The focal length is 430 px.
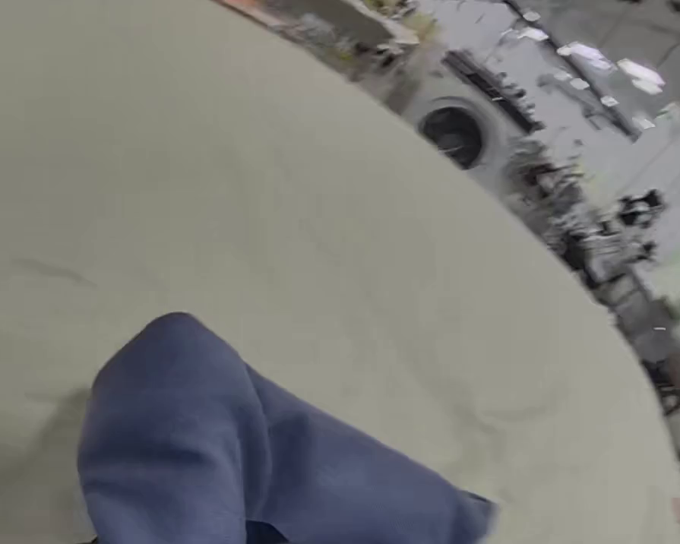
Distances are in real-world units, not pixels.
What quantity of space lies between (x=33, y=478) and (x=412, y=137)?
947mm

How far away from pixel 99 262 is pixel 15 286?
51 millimetres

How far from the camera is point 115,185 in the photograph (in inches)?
10.03

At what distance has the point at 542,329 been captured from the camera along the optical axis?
0.649 metres

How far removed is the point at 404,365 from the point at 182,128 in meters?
0.276

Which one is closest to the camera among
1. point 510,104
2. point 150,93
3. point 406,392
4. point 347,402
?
point 347,402

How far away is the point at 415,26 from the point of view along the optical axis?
6.899 metres

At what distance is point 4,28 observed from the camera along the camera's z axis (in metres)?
0.314

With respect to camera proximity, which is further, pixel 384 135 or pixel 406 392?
pixel 384 135

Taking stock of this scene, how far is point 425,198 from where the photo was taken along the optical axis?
0.660 metres

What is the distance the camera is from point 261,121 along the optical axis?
474 mm

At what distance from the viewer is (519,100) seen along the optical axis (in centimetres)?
206.6

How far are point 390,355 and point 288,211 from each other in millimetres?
145

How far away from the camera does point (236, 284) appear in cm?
26.4

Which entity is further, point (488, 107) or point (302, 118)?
point (488, 107)

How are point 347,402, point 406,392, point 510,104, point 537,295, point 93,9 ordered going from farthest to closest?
point 510,104 > point 537,295 > point 93,9 > point 406,392 > point 347,402

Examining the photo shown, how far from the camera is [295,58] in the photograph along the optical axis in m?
0.855

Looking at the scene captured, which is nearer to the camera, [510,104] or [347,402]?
[347,402]

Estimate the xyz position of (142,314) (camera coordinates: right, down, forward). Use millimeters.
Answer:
(-100, 20, 203)

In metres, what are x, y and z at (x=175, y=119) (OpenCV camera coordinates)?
(-0.141, -0.145, 0.364)

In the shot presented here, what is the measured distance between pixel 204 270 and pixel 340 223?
18.4cm

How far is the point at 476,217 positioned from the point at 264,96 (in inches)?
17.61

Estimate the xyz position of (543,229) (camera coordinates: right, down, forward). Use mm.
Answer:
(2969, -679, 5951)
